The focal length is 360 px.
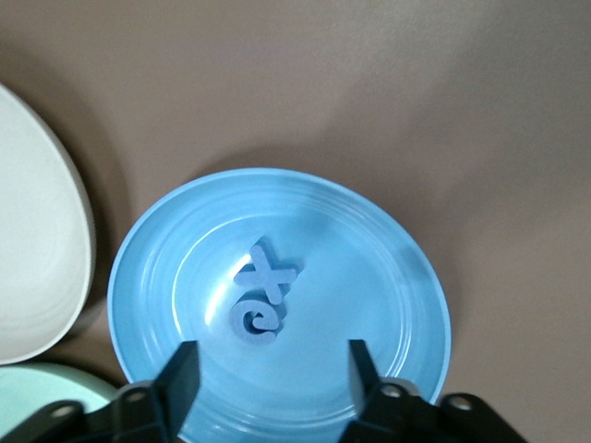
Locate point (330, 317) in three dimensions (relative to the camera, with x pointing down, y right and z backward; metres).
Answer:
(0.056, 0.019, -0.212)

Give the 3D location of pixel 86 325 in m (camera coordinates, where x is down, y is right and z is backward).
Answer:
(0.072, -0.148, -0.249)

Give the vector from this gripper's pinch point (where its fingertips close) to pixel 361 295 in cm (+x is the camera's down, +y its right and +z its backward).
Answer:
(-1.8, 4.7, -4.1)

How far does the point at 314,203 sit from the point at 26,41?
186 millimetres

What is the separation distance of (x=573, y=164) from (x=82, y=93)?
0.877 feet

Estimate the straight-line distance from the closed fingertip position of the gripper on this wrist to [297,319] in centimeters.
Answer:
5.2

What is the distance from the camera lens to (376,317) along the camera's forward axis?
20.7 cm

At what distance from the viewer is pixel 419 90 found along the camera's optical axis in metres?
0.179

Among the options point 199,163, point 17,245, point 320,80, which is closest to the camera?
point 320,80

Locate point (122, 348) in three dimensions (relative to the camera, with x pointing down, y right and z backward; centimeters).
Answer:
(7.4, -10.4, -21.0)

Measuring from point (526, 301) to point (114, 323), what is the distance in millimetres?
236

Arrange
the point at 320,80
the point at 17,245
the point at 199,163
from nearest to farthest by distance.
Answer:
the point at 320,80 < the point at 199,163 < the point at 17,245

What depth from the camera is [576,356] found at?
206 mm

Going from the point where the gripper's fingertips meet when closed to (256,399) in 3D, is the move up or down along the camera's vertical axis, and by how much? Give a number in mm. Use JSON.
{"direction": "down", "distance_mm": 57}

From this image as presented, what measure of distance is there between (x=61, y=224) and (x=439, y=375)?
240 millimetres

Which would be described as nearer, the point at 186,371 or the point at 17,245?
the point at 186,371

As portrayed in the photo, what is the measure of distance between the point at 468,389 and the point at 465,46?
19.6cm

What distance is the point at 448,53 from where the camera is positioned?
0.566 feet

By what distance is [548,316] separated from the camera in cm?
20.1

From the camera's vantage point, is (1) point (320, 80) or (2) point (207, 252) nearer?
(1) point (320, 80)

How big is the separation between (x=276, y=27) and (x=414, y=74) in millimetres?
73

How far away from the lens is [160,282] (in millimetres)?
213

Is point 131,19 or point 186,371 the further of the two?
point 131,19

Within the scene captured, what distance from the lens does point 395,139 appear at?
0.611ft

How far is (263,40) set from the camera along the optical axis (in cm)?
18.2

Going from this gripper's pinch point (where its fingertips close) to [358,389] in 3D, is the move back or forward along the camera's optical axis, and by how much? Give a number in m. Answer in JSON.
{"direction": "back", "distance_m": 0.038}

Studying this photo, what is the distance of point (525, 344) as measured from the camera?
0.208 metres
